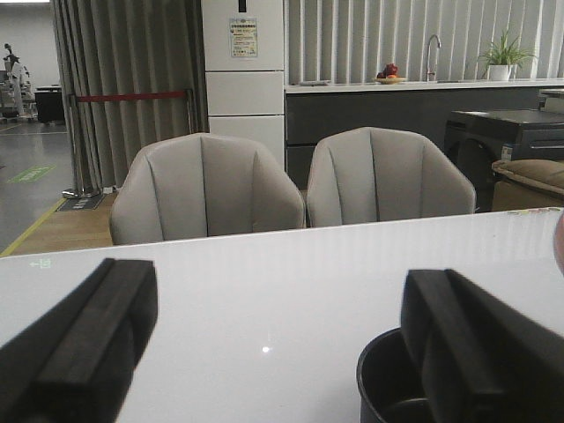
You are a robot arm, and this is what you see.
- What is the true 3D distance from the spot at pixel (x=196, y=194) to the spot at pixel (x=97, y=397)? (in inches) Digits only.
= 44.5
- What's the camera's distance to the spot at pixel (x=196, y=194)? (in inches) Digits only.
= 46.8
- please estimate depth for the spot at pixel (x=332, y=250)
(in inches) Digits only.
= 33.0
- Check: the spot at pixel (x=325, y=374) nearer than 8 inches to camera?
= no
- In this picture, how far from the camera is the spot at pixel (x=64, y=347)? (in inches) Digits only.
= 3.1
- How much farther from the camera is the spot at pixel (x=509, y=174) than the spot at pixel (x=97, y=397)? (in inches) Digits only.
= 69.6
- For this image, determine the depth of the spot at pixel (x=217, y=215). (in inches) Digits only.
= 47.3
